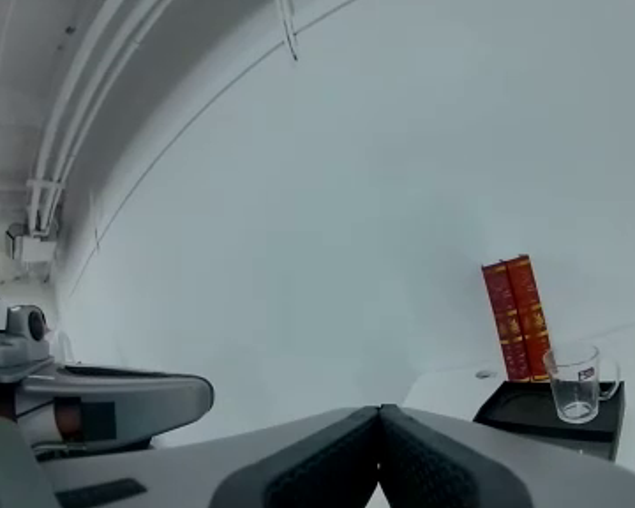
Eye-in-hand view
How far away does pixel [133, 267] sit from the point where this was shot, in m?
1.775 metres
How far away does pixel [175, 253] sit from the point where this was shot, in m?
1.415 metres
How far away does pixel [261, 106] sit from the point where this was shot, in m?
1.069 metres
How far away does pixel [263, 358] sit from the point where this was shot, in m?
1.055 metres
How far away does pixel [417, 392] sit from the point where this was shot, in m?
0.592 metres
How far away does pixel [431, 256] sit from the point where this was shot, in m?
0.690 metres
